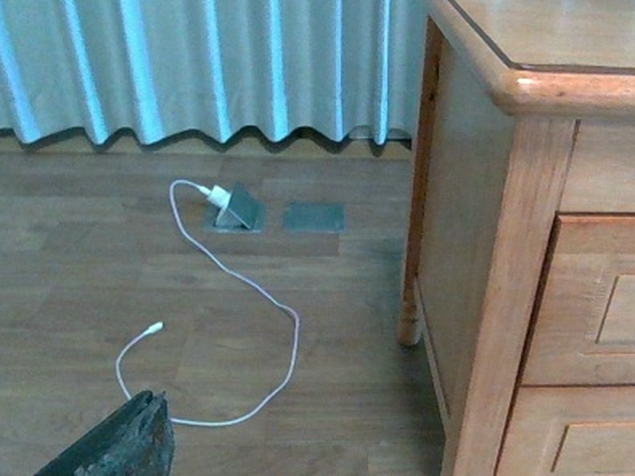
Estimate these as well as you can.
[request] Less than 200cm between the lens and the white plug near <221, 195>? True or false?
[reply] True
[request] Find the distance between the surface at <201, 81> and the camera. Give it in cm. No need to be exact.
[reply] Depth: 157cm.
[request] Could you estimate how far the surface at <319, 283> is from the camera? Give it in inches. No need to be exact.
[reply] Roughly 44in.
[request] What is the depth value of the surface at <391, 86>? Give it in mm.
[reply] Somewhere near 1578mm.
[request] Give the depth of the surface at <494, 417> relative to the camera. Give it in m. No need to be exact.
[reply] That's 0.50m.
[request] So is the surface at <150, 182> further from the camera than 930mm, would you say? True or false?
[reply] True
